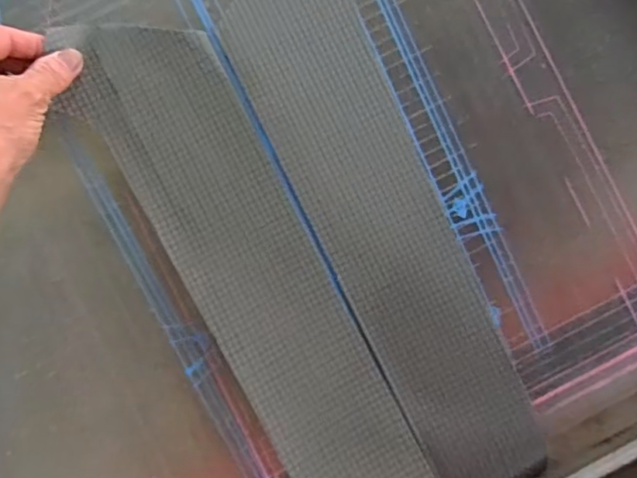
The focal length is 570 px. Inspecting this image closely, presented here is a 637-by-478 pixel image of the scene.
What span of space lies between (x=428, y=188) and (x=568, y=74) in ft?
0.445

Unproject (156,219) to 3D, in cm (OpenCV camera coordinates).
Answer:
(-11.7, -1.6, 41.4)

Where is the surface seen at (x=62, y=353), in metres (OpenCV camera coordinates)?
(-0.187, 0.082, 0.428)

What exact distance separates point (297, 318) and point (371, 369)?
65 mm

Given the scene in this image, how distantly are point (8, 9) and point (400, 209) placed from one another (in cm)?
31.7

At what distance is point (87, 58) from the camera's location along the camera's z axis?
0.402m

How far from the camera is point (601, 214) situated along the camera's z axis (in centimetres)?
42.7

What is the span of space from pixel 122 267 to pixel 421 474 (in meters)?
0.259

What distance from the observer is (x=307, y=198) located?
0.421 meters

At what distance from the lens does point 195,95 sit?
41.2 cm

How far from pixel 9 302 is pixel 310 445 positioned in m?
0.240

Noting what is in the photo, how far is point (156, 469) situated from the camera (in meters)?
0.432

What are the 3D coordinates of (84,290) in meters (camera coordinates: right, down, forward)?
(-0.172, 0.036, 0.425)

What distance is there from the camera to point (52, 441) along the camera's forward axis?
16.86 inches

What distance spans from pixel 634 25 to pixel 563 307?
0.216 meters

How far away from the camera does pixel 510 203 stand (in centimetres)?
42.5

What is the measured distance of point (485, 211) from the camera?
42.4cm

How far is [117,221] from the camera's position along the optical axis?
418 mm
